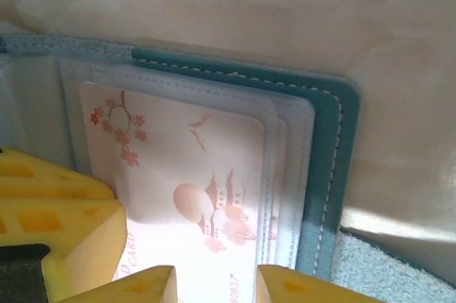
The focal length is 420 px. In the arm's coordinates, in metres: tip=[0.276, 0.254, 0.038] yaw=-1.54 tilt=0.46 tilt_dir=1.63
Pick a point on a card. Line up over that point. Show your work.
Card: at (182, 164)
Spot straight below the gripper: (250, 231)
Error right in the image ≈ -0.020 m
Error up in the image ≈ 0.016 m
Image right, in the arm's axes = (cos(yaw), sin(yaw)) = (cos(-1.54), sin(-1.54)) = (0.031, -1.000)
Image up, in the arm's axes = (-sin(yaw), cos(yaw)) = (1.000, 0.031)
Move = error right × image right + error up × image up = -0.020 × (0.031, -1.000) + 0.016 × (1.000, 0.031) = (0.015, 0.020) m
Goal = tip + move = (0.276, 0.254) + (0.015, 0.020) = (0.291, 0.274) m
Length of the move = √(0.015² + 0.020²) = 0.025 m
Lined up already (within 0.02 m)? 0.025 ≥ 0.02, so no
